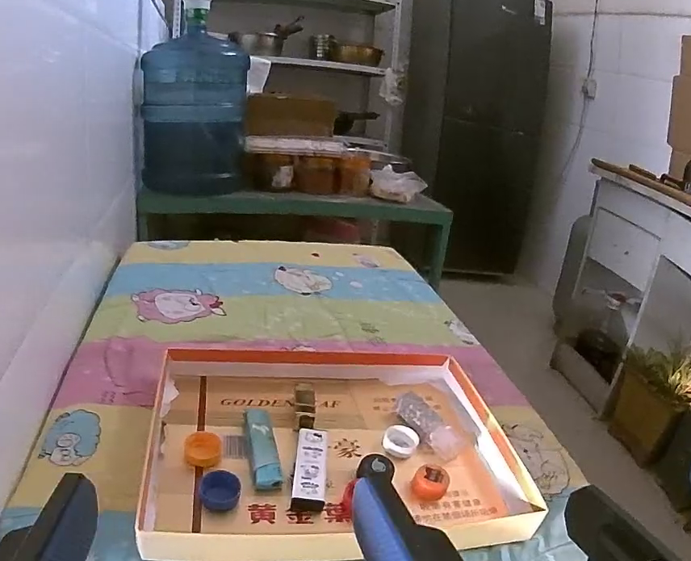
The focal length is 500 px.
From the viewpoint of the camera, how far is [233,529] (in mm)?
305

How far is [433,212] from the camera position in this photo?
4.220ft

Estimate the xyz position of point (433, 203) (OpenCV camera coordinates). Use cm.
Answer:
(25.4, -21.9, 137.9)

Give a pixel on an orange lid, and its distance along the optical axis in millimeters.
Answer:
(431, 480), 367 millimeters

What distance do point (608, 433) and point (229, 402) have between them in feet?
4.610

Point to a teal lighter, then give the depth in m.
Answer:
[261, 448], 0.364 m

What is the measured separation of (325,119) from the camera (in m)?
1.303

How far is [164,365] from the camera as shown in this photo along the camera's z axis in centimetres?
42.3

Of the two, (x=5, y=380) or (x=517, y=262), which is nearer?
(x=5, y=380)

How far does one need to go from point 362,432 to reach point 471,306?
1.803 meters

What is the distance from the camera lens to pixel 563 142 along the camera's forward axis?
2275 mm

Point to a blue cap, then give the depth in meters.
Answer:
(219, 488), 0.323 meters

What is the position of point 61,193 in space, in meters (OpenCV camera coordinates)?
(-0.297, -0.103, 0.465)

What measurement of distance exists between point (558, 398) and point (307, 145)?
3.694 ft

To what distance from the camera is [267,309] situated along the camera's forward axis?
638 mm

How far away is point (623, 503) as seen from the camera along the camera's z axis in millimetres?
1097

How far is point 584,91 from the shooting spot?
2.097m

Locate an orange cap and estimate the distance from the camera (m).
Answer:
(203, 450), 0.354 m

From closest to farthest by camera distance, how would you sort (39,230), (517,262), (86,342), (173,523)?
1. (173,523)
2. (39,230)
3. (86,342)
4. (517,262)

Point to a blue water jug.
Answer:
(193, 111)

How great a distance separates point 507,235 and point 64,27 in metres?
2.306

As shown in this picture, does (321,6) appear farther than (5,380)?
Yes

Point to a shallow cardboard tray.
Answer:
[338, 543]
